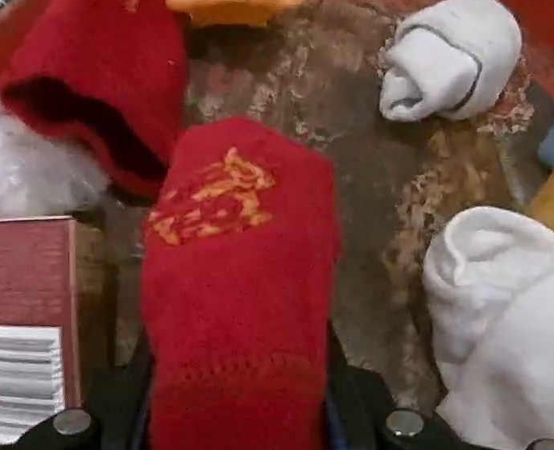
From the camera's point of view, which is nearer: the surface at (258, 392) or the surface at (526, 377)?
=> the surface at (258, 392)
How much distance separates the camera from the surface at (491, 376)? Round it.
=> 0.12 metres
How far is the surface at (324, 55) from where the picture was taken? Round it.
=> 0.21 metres
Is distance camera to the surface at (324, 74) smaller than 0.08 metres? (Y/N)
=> N
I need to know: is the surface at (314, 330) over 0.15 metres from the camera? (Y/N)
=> N
